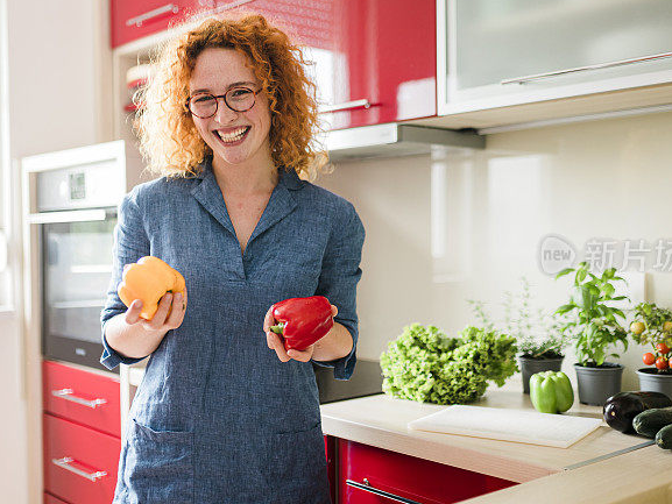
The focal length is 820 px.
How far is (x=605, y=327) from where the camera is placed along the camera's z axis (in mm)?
1833

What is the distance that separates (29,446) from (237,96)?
5.90 ft

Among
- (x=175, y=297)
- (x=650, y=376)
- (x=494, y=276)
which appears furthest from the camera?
(x=494, y=276)

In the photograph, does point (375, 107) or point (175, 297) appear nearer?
point (175, 297)

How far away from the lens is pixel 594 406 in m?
1.75

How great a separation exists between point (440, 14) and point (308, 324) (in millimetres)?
847

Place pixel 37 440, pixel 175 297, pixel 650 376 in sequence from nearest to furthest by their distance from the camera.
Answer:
pixel 175 297
pixel 650 376
pixel 37 440

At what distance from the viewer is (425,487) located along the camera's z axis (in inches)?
59.8

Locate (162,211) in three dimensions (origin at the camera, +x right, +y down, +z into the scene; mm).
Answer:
(-304, -71, 1436)

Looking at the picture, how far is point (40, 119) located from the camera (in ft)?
9.25

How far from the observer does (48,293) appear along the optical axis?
2.64 meters

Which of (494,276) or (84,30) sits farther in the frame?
(84,30)

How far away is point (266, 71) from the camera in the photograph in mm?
1465

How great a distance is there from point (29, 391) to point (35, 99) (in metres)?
0.99

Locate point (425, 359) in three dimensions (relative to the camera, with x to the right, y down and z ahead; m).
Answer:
(0.20, 0.24, 1.82)

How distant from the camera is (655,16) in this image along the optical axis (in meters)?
1.43

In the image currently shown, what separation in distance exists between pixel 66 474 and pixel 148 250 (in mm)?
1365

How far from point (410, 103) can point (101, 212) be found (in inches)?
37.2

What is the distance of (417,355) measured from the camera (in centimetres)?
184

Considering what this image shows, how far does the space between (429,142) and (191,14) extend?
902 millimetres

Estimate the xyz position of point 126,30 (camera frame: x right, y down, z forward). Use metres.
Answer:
(-0.72, -0.76, 2.80)

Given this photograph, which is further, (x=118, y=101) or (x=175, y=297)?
(x=118, y=101)

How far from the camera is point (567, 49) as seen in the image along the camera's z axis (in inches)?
60.9
